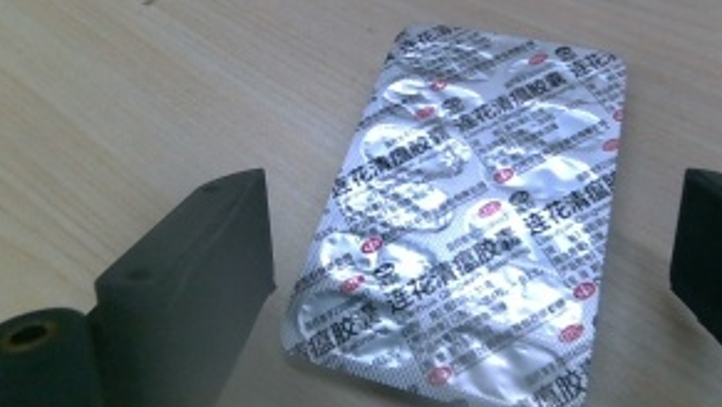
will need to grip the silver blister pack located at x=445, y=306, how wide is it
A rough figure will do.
Just about 0.06 m.

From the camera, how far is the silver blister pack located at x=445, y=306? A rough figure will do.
It's 0.10 m away.

